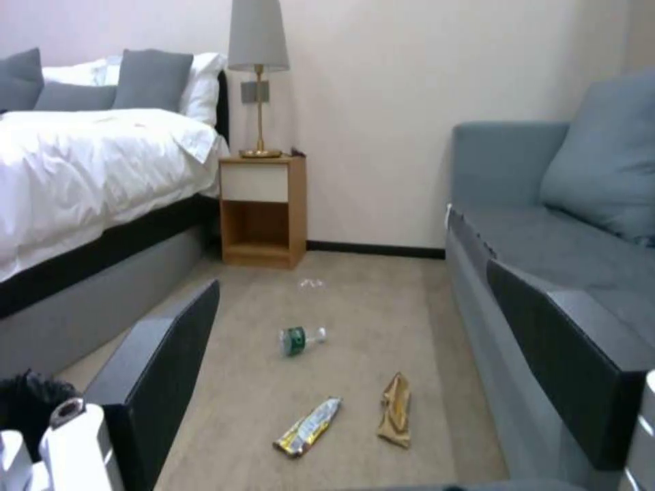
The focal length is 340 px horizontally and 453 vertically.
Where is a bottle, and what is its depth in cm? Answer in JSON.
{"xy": [294, 339], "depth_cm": 108.4}
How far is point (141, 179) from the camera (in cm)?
123.9
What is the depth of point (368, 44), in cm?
180.7
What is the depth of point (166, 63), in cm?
172.6
